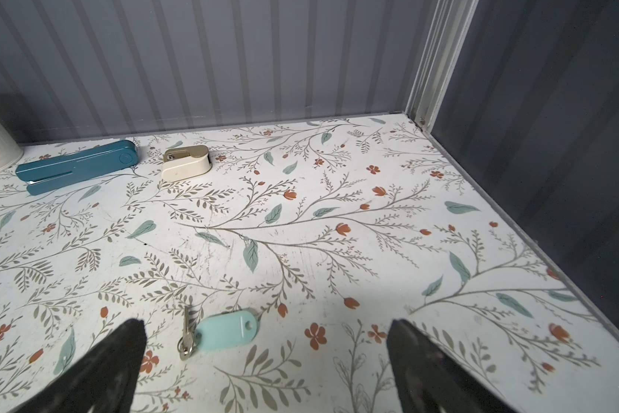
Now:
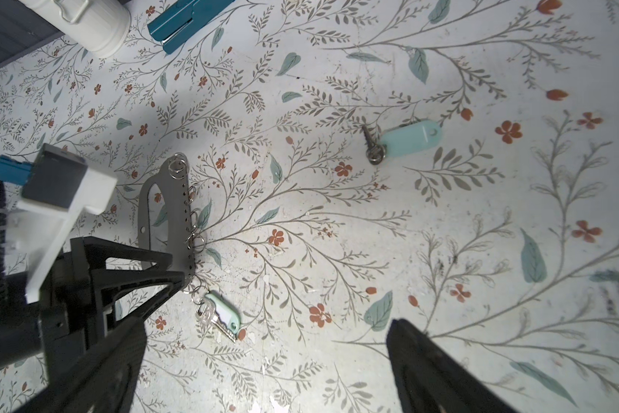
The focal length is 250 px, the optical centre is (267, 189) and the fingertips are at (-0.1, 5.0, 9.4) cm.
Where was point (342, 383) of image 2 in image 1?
out of view
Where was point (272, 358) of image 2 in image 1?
out of view
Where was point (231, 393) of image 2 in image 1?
out of view
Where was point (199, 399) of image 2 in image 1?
out of view
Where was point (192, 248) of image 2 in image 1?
out of view
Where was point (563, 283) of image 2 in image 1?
out of view
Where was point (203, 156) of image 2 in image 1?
out of view
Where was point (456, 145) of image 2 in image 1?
[270, 345]
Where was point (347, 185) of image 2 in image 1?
[144, 388]
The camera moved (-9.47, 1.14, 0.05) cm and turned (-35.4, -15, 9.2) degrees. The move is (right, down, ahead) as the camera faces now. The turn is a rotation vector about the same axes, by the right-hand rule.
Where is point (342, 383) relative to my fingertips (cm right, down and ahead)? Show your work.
In image 1: out of view, so can't triangulate
Depth by eye ≈ 20.6 cm
Right of the camera ≈ 6.2 cm
Down from the camera ≈ 15.0 cm
From the fingertips = (right, down, depth) - fingertips = (6.2, 15.0, 20.6) - (-0.1, 5.0, 9.4) = (6.3, 10.0, 11.2) cm
Between the fingers? no
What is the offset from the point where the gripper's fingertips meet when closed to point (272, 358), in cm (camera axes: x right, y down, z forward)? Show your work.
In image 1: out of view, so can't triangulate
Depth by eye ≈ 23.0 cm
Right of the camera ≈ 0.5 cm
Down from the camera ≈ 14.6 cm
From the fingertips = (right, down, depth) - fingertips = (0.5, 14.6, 23.0) - (-0.1, 5.0, 9.4) = (0.6, 9.6, 13.6) cm
Between the fingers? no
